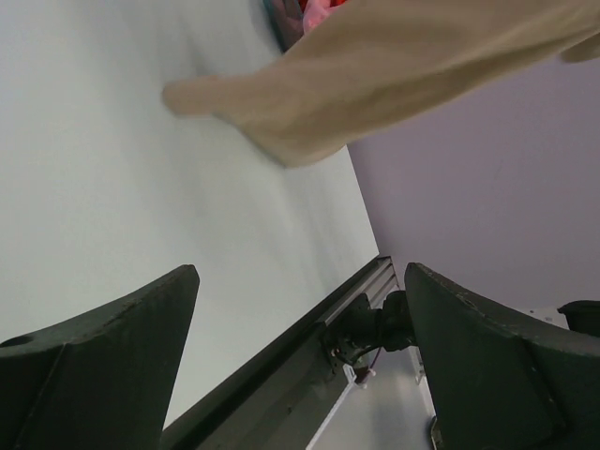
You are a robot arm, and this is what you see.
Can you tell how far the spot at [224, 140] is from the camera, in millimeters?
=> The depth is 507 mm.
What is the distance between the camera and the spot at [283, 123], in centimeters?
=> Around 49.7 cm.
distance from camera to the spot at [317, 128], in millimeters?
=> Depth: 497 mm.
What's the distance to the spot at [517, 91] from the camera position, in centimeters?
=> I'd estimate 73.4 cm.
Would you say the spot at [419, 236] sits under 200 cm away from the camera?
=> Yes.
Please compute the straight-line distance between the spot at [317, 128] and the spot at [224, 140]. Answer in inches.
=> Roughly 5.1 in.
